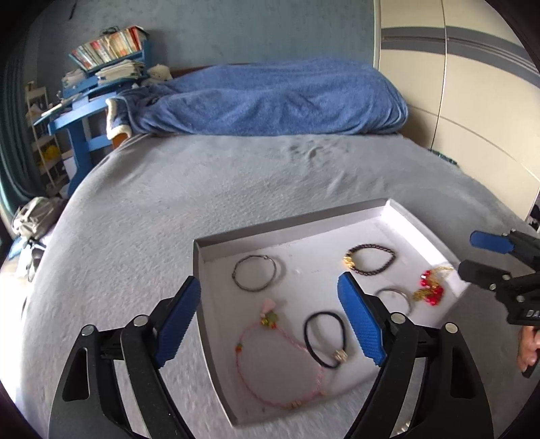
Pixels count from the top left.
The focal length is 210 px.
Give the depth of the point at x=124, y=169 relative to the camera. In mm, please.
Depth: 445 mm.

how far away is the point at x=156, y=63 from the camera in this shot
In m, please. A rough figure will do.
Around 1.01 m.

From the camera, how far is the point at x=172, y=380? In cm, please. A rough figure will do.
I'd estimate 13 cm.

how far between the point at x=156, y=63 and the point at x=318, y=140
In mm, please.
Just about 1367 mm.

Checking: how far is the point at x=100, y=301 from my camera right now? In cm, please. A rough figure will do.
17 cm from the camera.

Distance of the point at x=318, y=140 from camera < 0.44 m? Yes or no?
no

